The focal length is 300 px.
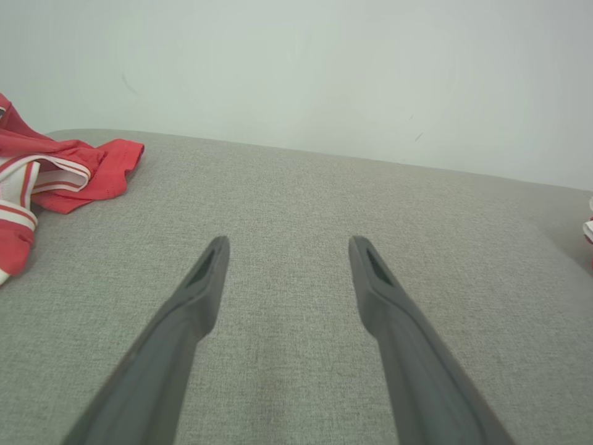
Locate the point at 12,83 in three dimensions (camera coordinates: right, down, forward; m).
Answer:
(-0.514, -0.253, 0.498)

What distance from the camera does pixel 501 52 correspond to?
538mm

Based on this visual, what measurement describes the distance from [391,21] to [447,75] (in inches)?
5.92

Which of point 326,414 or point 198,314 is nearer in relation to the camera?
point 198,314

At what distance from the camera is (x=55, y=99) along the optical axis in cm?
52.3

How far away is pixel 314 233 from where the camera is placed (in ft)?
0.906

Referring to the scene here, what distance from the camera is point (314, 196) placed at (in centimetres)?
32.6

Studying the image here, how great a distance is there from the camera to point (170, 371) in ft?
0.209

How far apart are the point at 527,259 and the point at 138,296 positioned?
354 mm

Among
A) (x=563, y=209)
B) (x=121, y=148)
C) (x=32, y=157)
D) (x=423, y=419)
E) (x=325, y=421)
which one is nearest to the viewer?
(x=423, y=419)

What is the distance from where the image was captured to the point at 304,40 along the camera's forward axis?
0.502 metres

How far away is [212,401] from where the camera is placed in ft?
0.545

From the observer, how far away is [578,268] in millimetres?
312

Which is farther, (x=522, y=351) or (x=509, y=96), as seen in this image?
(x=509, y=96)

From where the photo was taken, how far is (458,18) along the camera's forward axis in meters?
0.501

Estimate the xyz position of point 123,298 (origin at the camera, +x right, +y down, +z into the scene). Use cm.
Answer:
(-11.7, 5.1, 19.9)

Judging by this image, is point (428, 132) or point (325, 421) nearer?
point (325, 421)

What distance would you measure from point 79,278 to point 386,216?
0.274m

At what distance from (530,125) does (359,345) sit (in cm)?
68.4

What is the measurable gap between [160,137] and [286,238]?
269 mm

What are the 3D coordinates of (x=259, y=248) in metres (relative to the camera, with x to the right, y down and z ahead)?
(-0.031, 0.021, 0.251)

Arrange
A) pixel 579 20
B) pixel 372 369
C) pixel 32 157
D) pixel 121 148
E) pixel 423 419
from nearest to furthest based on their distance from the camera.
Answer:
pixel 423 419
pixel 372 369
pixel 32 157
pixel 121 148
pixel 579 20

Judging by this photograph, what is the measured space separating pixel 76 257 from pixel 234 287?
0.121 metres
